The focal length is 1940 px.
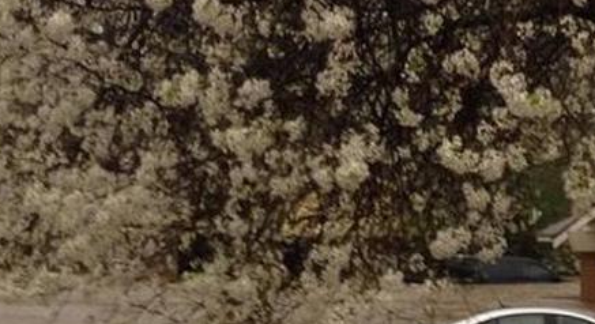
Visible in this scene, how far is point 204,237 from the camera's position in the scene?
34.5 ft

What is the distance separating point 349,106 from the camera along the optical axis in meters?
9.79

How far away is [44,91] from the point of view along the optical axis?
1078cm

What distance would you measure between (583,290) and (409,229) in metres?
30.7

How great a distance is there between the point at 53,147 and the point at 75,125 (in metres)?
0.28

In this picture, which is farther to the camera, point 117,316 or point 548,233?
point 548,233

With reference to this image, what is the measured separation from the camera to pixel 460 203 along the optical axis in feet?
32.6

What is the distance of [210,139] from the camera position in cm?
1007

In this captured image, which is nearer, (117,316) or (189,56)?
(189,56)

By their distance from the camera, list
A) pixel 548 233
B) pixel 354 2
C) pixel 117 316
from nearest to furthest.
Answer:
pixel 354 2
pixel 117 316
pixel 548 233

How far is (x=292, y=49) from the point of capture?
32.1ft

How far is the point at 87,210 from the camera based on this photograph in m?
10.2

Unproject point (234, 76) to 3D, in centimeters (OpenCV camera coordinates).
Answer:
(-32, -43, 981)

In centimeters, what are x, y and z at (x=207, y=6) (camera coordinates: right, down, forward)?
(-44, -76, 945)

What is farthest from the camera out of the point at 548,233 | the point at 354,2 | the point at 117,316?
the point at 548,233

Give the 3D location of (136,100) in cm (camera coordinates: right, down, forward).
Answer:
(-87, -33, 1044)

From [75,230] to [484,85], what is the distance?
7.84ft

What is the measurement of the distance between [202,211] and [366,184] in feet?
3.38

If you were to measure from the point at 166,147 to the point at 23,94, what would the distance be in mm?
1048

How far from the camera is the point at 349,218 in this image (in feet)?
33.0

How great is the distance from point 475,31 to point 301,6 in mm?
900

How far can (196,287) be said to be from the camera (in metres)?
10.4

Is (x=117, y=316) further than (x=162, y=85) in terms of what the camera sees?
Yes
